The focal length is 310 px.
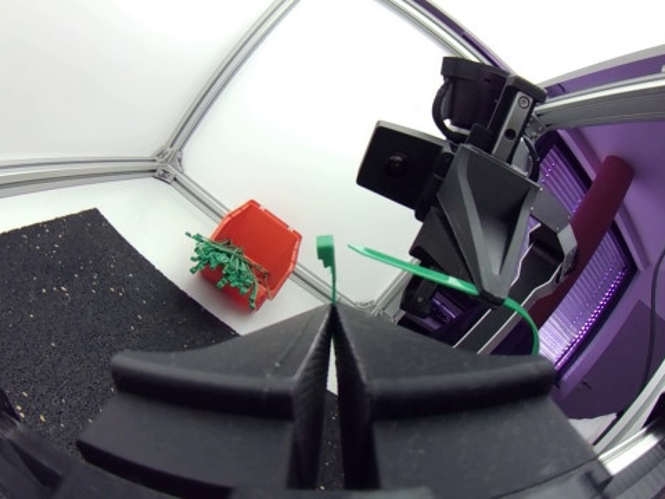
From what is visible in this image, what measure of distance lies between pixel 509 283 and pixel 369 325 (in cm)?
5.8

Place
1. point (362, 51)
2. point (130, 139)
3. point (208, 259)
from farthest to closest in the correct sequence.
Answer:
point (362, 51), point (130, 139), point (208, 259)

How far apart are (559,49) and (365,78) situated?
486 millimetres

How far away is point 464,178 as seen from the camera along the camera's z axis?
13.8 cm

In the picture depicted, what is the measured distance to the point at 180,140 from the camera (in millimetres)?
724

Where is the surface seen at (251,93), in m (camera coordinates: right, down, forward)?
(-0.211, -0.400, 0.721)

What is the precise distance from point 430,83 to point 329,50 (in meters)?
0.278

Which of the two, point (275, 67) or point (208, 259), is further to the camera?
point (275, 67)

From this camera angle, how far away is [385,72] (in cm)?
70.5

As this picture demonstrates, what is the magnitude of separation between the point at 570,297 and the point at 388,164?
11.613 feet

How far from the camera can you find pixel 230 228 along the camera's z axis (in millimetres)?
594

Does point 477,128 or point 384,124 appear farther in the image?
point 384,124

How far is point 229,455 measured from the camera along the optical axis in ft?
0.104

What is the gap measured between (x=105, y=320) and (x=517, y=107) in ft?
1.355

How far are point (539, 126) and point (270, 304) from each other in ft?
2.664

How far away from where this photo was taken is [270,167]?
77.5cm

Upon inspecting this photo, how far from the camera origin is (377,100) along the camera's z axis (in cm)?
72.6

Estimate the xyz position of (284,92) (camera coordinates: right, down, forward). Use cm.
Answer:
(-12.2, -39.8, 72.1)

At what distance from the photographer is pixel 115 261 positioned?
1.201ft

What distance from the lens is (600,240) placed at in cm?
183.6

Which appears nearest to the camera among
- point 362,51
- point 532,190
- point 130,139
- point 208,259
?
point 532,190

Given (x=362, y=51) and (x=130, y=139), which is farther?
(x=362, y=51)

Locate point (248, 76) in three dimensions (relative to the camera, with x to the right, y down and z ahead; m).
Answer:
(-0.220, -0.445, 0.709)
